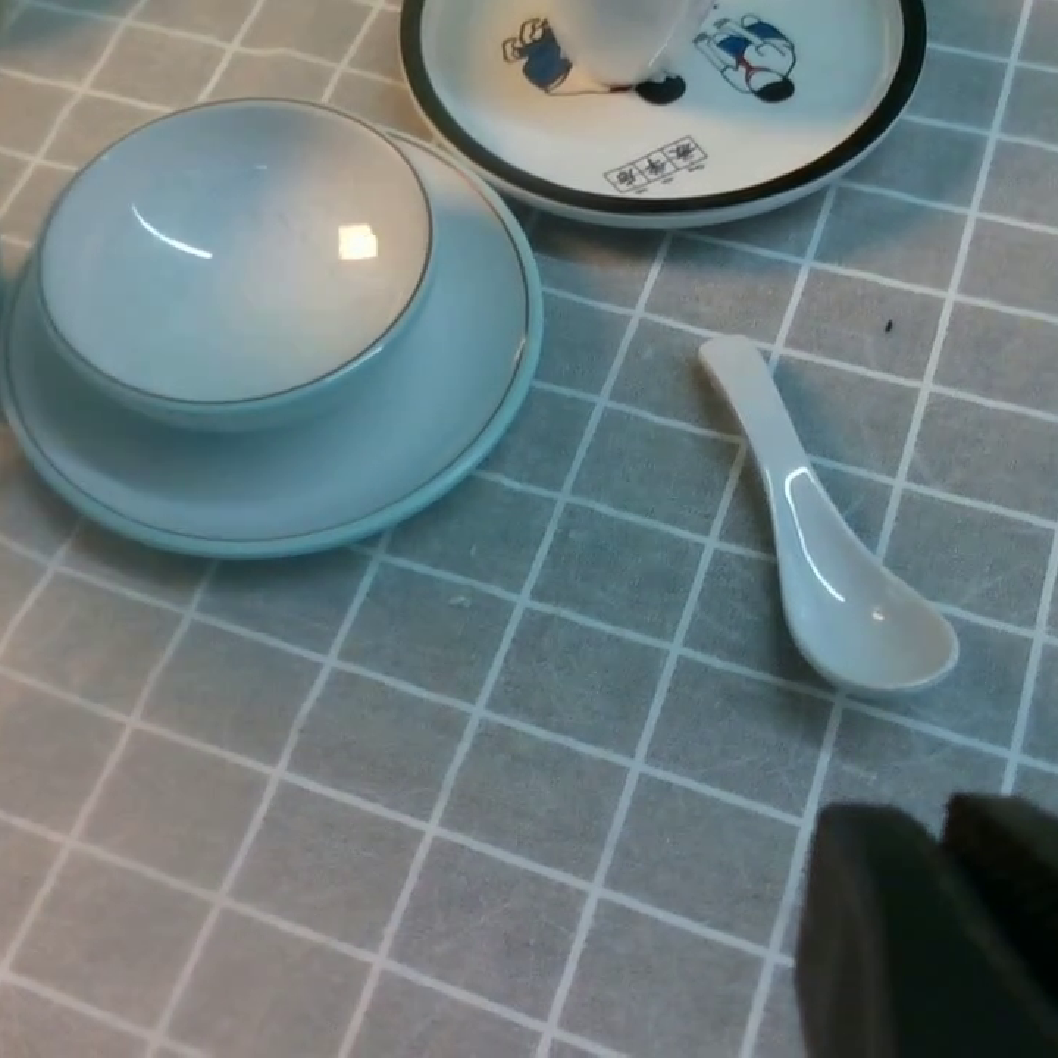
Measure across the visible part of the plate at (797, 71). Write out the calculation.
Real size ≈ 16.6 cm
Opposite edges: (423, 113), (900, 113)
Apparent size = 900 - 423 = 477 px
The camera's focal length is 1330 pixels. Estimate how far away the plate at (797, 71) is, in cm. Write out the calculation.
Depth = focal length · real size / apparent size = 1330 · 16.6 / 477 = 46.3 cm
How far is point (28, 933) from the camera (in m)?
0.371
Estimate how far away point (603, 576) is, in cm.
41.2
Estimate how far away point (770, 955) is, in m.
0.355
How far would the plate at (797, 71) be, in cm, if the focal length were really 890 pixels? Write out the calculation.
Depth = focal length · real size / apparent size = 890 · 16.6 / 477 = 31.0 cm
